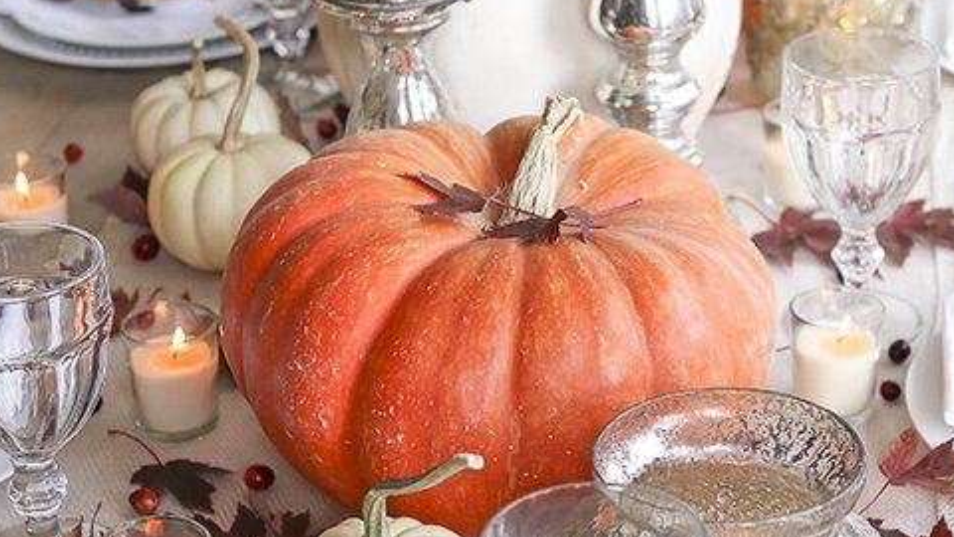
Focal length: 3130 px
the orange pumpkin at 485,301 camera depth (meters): 1.44
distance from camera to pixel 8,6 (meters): 2.06
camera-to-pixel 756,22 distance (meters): 1.92
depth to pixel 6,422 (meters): 1.40
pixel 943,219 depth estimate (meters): 1.77
